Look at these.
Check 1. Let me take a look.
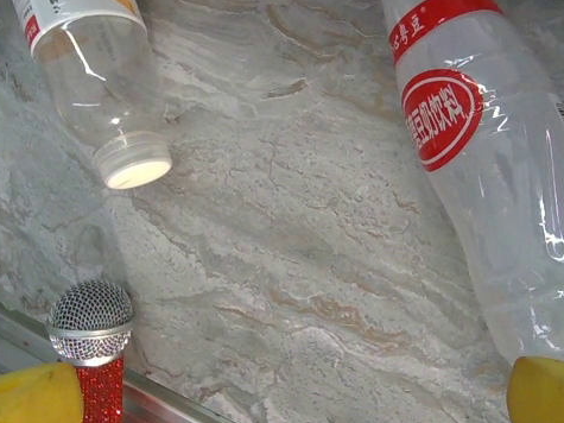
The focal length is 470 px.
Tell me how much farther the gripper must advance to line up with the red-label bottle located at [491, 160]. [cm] 8.5 centimeters
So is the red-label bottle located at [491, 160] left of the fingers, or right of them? right
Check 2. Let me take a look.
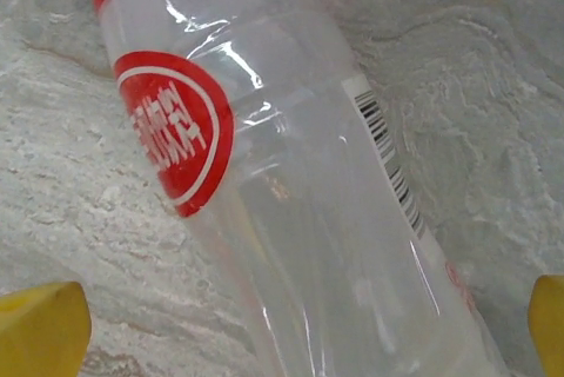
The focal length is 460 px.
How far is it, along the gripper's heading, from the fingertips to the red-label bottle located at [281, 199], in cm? 0.8 centimeters
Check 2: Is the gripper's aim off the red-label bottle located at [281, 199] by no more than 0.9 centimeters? no
